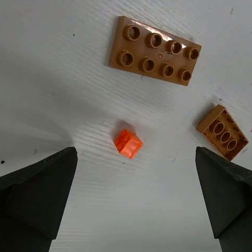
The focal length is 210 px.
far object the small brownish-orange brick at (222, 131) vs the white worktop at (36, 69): small brownish-orange brick
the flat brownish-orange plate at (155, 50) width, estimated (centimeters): 3.0
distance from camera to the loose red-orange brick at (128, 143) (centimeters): 15.6
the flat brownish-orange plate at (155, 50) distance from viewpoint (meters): 0.138
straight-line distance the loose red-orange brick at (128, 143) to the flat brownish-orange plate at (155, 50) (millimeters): 69
